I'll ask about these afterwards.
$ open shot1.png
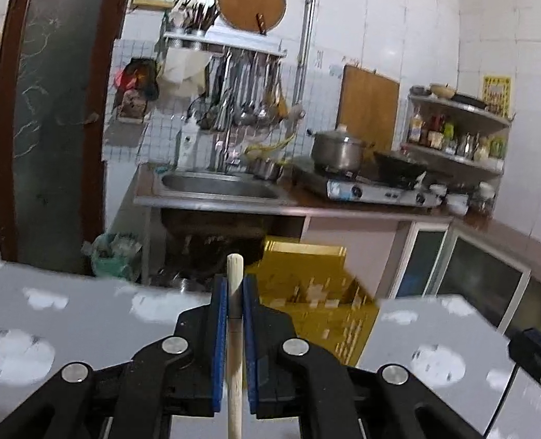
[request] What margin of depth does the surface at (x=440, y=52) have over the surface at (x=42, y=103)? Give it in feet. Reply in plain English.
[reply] Something like 2.2 ft.
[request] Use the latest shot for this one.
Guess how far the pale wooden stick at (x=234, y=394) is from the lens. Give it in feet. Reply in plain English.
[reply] Its depth is about 0.3 ft.
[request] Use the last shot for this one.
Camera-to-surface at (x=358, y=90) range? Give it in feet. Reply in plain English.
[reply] Estimated at 5.5 ft.
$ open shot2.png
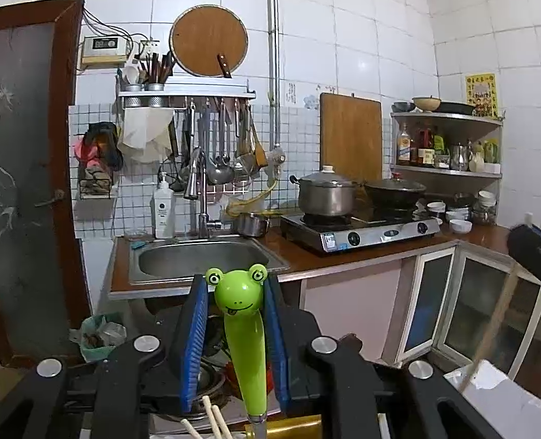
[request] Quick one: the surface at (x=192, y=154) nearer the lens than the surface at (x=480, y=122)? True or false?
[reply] True
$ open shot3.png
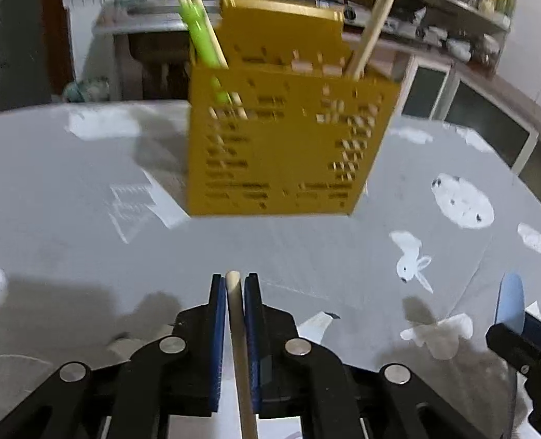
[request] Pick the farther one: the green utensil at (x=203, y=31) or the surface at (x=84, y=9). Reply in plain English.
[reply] The surface at (x=84, y=9) is the farther one.
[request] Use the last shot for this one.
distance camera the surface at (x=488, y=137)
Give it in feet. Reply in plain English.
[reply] Around 4.0 ft.
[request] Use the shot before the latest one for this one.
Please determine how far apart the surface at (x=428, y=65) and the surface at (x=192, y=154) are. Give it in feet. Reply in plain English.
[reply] The distance is about 5.8 ft.
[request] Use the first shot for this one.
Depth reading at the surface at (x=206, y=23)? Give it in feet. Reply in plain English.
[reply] Close to 4.1 ft.
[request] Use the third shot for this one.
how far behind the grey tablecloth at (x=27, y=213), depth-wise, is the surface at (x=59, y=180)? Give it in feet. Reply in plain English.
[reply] Approximately 0.1 ft.
